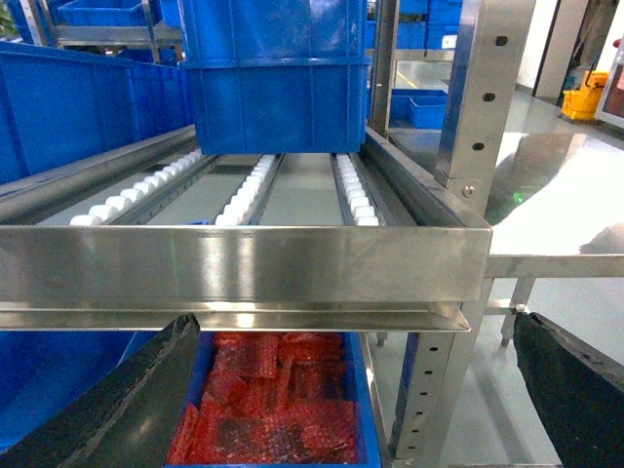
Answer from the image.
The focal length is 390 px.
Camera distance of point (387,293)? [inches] 12.9 in
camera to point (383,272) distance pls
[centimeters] 31.8 cm
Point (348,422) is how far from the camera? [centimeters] 68.1 cm
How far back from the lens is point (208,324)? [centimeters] 33.5 cm
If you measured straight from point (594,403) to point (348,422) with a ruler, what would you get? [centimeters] 66.8 cm
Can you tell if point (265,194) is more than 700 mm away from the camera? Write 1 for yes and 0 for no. 0
